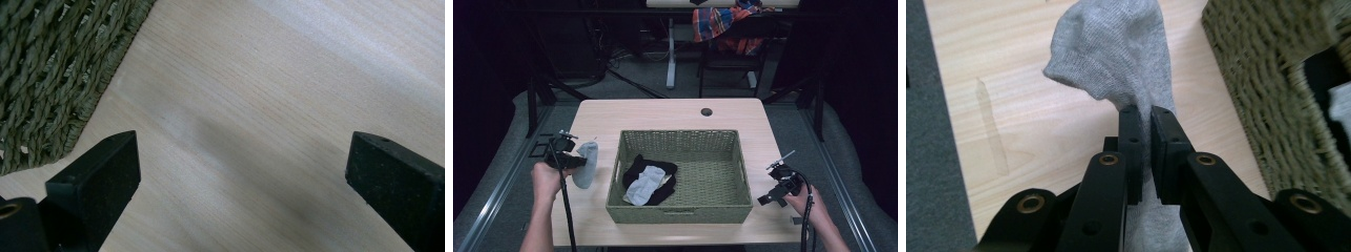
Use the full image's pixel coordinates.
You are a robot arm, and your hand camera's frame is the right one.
Q: farther from camera: the spot at x=1326, y=117 or the spot at x=1183, y=14?
A: The spot at x=1183, y=14.
Q: Judge whether the spot at x=966, y=216 lies more than 500 millimetres away from the camera. True or false?
A: True.
Q: Guess how far the spot at x=1048, y=138 is from the lens. Answer in millimeters.
A: Approx. 193 millimetres.
Q: How far off is the spot at x=1156, y=151 from whoever took this picture, in millimeters?
A: Approx. 93 millimetres.
Q: The spot at x=1183, y=14 to the spot at x=1270, y=110, how far, in millimeters?
A: Approx. 123 millimetres.
Q: Kindly provide the distance between the spot at x=966, y=216 and the spot at x=1156, y=151. Answer in millimeters.
A: Approx. 930 millimetres.
